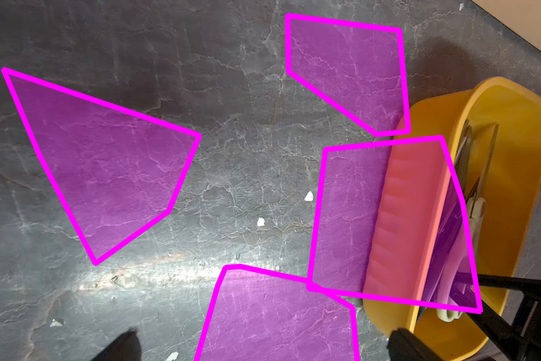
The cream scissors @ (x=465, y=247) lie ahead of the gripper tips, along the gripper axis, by 14.7cm.
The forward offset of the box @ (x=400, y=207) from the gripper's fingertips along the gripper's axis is 13.8cm.
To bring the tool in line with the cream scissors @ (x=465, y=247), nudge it right.
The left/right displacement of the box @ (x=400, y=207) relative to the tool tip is 12.1cm right.
